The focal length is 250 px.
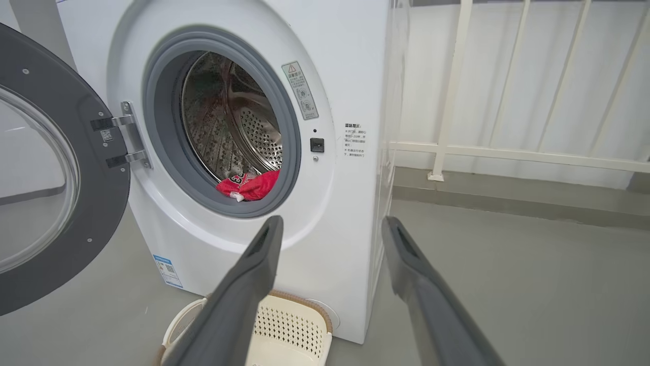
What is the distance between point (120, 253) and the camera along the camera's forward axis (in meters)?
0.938

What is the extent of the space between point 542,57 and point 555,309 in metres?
0.967

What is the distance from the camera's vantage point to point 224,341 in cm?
5.9

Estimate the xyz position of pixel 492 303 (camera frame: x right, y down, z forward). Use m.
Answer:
(0.473, 0.280, 0.679)

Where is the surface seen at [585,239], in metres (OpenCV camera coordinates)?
(1.006, 0.138, 0.905)

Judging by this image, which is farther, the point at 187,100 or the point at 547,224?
the point at 547,224

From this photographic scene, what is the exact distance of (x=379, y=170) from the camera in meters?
0.377

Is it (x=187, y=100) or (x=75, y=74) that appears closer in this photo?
(x=75, y=74)

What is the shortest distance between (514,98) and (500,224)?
55.5 centimetres

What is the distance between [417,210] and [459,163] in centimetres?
41.3

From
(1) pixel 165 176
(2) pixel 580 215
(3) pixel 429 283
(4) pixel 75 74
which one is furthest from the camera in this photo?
(2) pixel 580 215

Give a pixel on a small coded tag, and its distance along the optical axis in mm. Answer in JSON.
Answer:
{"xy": [105, 134], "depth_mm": 466}

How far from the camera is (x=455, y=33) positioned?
103.1cm

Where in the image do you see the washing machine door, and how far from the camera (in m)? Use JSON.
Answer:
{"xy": [101, 213], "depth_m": 0.484}

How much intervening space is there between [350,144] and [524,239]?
0.949 m

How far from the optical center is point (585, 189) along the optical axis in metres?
1.110

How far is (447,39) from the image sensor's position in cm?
105.2

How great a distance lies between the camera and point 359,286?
1.581 ft

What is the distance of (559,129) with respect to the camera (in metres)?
1.029
